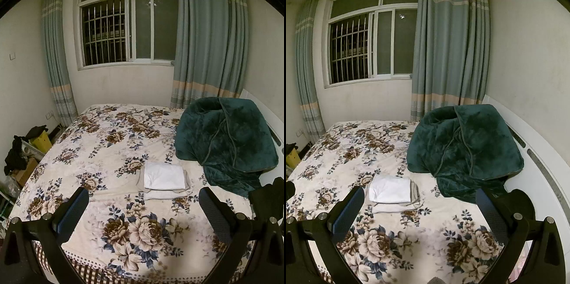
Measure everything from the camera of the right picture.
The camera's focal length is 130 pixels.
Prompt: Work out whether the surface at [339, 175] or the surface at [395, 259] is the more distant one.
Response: The surface at [339, 175].

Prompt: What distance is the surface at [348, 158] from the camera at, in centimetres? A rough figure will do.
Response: Approximately 111 centimetres.

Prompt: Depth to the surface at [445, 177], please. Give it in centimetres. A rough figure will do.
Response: Approximately 103 centimetres.

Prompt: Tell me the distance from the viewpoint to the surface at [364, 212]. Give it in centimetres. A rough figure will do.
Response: Approximately 74 centimetres.

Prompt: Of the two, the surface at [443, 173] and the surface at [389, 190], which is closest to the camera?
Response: The surface at [389, 190].

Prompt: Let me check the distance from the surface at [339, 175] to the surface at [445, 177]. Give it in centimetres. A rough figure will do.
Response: Approximately 88 centimetres.

